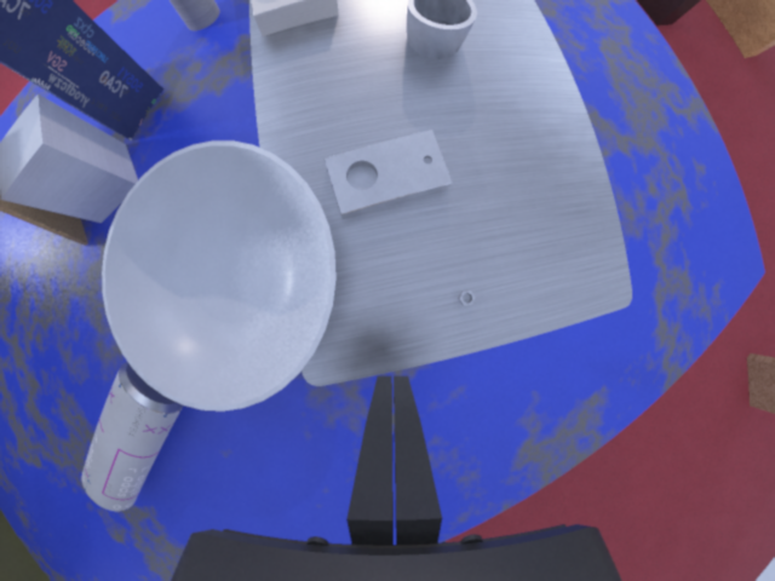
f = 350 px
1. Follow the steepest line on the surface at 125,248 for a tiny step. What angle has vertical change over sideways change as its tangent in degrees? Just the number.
64
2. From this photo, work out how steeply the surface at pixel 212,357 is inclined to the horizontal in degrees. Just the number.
44
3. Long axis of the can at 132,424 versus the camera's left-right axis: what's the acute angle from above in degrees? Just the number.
54
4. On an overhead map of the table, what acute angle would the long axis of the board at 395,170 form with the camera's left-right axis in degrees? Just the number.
17
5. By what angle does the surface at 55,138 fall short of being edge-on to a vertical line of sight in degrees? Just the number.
0
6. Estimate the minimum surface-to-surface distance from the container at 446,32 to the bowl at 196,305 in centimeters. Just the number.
14.0
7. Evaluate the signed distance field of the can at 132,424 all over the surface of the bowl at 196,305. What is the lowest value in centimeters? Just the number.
1.2
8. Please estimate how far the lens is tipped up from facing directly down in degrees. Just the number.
3
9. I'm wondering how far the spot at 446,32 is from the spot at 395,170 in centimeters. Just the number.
11.0
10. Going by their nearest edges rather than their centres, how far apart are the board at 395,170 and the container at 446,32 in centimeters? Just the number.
7.2
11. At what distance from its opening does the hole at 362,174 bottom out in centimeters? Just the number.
0.9
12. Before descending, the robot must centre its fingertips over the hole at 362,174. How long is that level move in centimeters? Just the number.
11.3
